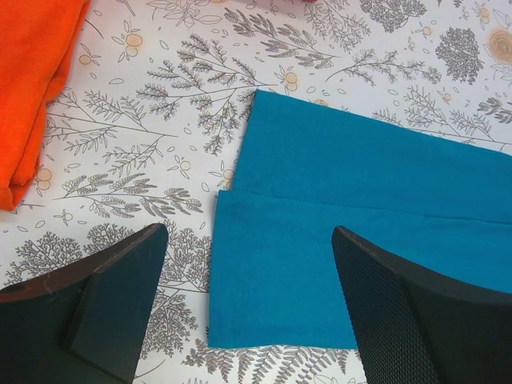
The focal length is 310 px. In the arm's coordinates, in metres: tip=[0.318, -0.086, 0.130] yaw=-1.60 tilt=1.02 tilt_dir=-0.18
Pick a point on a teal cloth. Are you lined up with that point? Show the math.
Teal cloth: pixel (321, 168)
Going straight down, the gripper lands at: (216, 233)
Gap right in the image ≈ 0.092 m
Gap up in the image ≈ 0.058 m
Image right, in the arm's axes = (cos(yaw), sin(yaw)) = (cos(-1.60), sin(-1.60)) = (-0.029, -1.000)
Image up, in the arm's axes = (-sin(yaw), cos(yaw)) = (1.000, -0.029)
Move = gap right × image right + gap up × image up = 0.092 × (-0.029, -1.000) + 0.058 × (1.000, -0.029) = (0.055, -0.094) m
New position = tip + move = (0.318, -0.086) + (0.055, -0.094) = (0.373, -0.180) m
Length of the move = √(0.055² + (-0.094)²) = 0.109 m
Lined up (within 0.02 m)? 0.109 ≥ 0.02, so no
